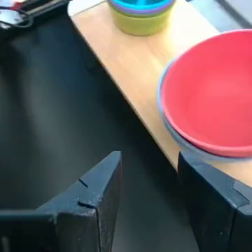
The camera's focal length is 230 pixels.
Query: What would it take, sideways and vertically, for the arm to point at the red bowl at x=243, y=87?
Result: Right 4.8 inches; up 0.1 inches.
Query: How much more forward travel do the fingers need to be level with the red bowl at x=243, y=87?
Result: 7.1 inches.
